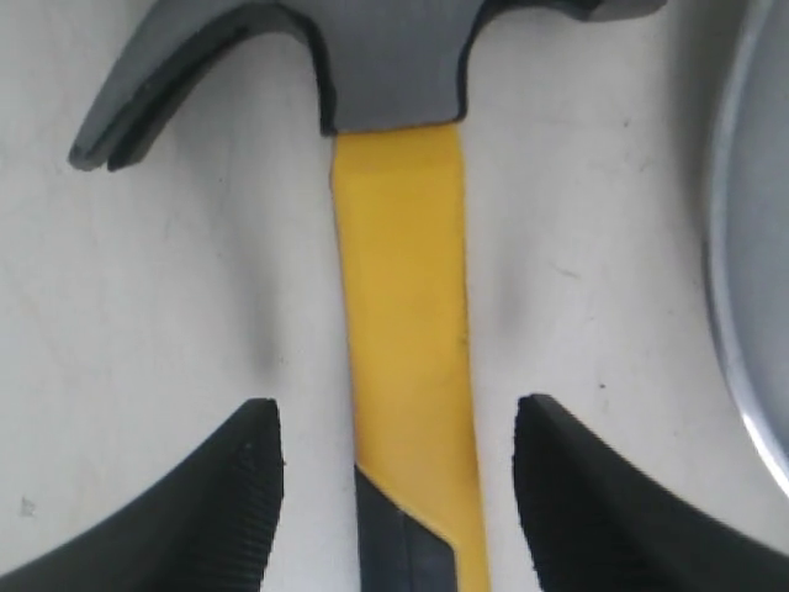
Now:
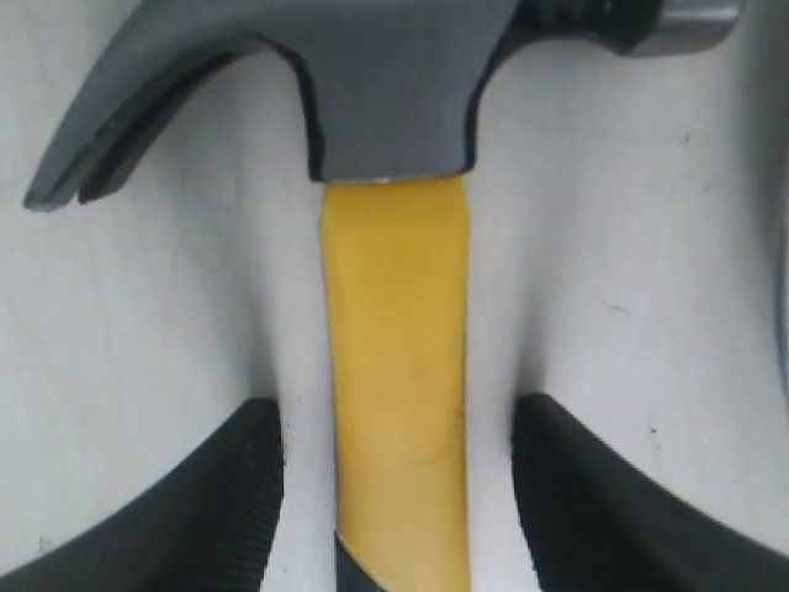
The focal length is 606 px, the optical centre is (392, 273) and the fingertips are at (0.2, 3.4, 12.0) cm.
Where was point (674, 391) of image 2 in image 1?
[619, 350]
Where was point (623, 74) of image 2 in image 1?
[571, 63]
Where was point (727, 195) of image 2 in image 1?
[659, 171]
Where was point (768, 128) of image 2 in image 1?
[692, 115]
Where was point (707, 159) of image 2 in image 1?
[641, 142]
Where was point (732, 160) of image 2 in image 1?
[663, 143]
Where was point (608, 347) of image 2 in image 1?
[562, 309]
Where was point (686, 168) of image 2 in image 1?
[624, 150]
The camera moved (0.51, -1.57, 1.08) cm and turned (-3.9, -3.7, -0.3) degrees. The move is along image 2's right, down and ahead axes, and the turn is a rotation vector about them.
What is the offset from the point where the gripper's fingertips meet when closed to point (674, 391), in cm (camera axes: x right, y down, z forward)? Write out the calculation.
Same point in image 1: (619, 350)
Lens distortion: small
With the camera's turn undone = (619, 350) rotated by (3.9, 3.7, 0.3) degrees = (663, 311)
Shift in y = 311 - 391 = -80 px
Pixels from centre = 311 - 273 = 38 px
Depth = (focal length * move down - pixels from centre * move ahead) / shift = (606 * (-1.57) - 38 * 1.08) / (-80) = (-951.42 - 41.04) / (-80) = -992.46 / (-80) = 12.4 cm
Right of the camera = (x - centre x) * depth / focal length = (674 - 392) * 12.4 / 606 = 5.8 cm
Down from the camera = (y - centre y) * depth / focal length = (391 - 273) * 12.4 / 606 = 2.4 cm
Offset = (right, down, depth) - fingertips = (5.8, 2.4, 12.4) - (0.2, 3.4, 12.0) = (5.6, -1.0, 0.4) cm
Between the fingers? no
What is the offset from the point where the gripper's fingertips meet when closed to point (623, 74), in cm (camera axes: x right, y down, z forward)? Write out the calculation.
Same point in image 1: (571, 63)
Lens distortion: small
With the camera's turn undone = (571, 63) rotated by (3.9, 3.7, 0.3) degrees = (621, 11)
Shift in y = 11 - 74 = -63 px
Pixels from centre = 11 - 273 = -262 px
Depth = (focal length * move down - pixels from centre * move ahead) / shift = (606 * (-1.57) - (-262) * 1.08) / (-63) = (-951.42 - (-282.96)) / (-63) = -668.46 / (-63) = 10.6 cm
Right of the camera = (x - centre x) * depth / focal length = (623 - 392) * 10.6 / 606 = 4.0 cm
Down from the camera = (y - centre y) * depth / focal length = (74 - 273) * 10.6 / 606 = -3.5 cm
Offset = (right, down, depth) - fingertips = (4.0, -3.5, 10.6) - (0.2, 3.4, 12.0) = (3.8, -6.9, -1.4) cm
Between the fingers? no
